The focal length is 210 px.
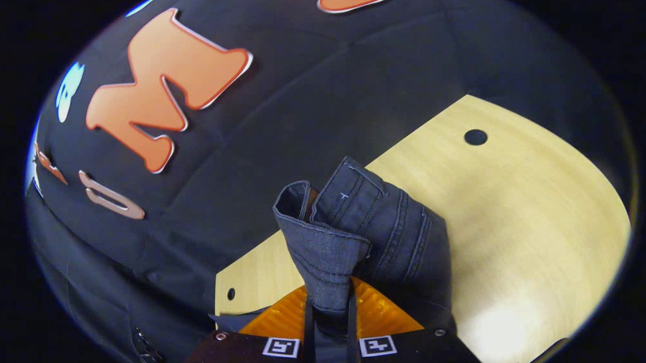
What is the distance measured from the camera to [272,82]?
307mm

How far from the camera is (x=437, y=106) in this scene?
42.6 cm

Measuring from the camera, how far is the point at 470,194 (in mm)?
283

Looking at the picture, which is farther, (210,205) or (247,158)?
(210,205)

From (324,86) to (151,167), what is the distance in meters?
0.414

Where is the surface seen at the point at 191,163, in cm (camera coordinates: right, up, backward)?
(-27.9, 5.0, -37.2)

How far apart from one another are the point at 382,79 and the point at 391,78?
0.78 inches

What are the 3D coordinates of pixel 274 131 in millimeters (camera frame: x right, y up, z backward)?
(-92, 109, -377)

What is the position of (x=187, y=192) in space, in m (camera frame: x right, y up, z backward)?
(-0.330, -0.024, -0.423)

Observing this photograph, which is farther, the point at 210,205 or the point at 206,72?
the point at 210,205

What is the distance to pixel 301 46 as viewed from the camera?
0.272 m

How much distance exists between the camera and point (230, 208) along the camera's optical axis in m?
0.490

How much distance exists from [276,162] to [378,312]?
1.268 ft

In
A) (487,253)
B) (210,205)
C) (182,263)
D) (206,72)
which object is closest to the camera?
(487,253)

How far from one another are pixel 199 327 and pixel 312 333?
3.803ft

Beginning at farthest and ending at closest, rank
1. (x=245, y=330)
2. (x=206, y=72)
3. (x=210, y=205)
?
(x=210, y=205) > (x=206, y=72) > (x=245, y=330)

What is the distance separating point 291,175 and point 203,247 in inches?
17.56

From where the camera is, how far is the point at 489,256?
201mm

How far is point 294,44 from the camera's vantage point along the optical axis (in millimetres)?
267

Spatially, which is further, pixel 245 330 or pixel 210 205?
pixel 210 205

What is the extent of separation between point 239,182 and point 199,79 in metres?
0.269

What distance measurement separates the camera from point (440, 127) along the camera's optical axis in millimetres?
422

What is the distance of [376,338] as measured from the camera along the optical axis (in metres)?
0.057
